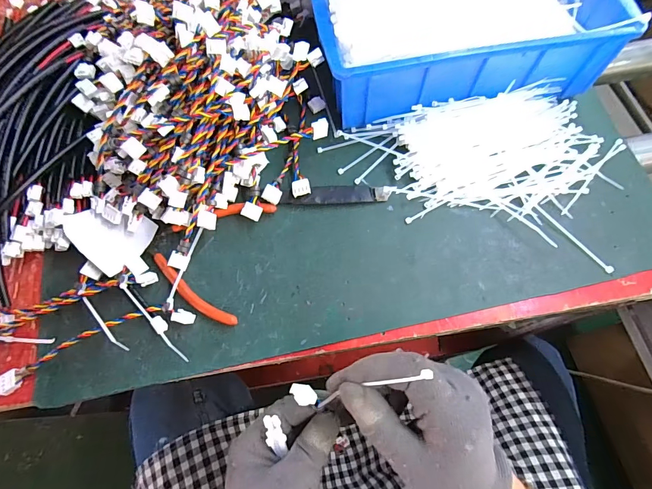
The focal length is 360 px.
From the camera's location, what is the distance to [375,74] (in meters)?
0.327

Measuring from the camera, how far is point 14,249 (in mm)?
326

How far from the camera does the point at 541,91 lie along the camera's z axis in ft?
1.226

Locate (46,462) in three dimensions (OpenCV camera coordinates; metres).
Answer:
(-0.747, 0.582, 0.953)

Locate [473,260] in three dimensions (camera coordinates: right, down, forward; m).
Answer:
(0.139, 0.015, 0.338)

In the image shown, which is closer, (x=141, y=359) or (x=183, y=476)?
(x=141, y=359)

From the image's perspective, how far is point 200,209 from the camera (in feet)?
1.072

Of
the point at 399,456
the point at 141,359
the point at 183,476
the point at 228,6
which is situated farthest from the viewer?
the point at 183,476

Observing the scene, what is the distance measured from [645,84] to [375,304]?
1.528 m

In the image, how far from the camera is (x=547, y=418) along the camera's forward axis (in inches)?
18.83

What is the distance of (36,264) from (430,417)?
384mm

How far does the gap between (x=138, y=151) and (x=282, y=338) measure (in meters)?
0.220

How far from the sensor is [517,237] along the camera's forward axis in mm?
345

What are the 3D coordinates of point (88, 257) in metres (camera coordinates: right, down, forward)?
(-0.215, 0.012, 0.325)

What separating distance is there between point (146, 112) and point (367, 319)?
0.935ft

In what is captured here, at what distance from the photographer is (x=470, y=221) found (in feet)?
1.158

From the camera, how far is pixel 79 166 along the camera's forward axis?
0.357 meters

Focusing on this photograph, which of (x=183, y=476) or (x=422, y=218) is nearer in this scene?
(x=422, y=218)

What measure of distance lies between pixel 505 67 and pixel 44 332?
19.55 inches

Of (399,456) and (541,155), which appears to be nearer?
(399,456)

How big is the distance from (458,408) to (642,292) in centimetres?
24.0

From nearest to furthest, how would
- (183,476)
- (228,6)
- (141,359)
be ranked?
(141,359), (228,6), (183,476)

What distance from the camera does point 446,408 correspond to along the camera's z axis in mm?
218
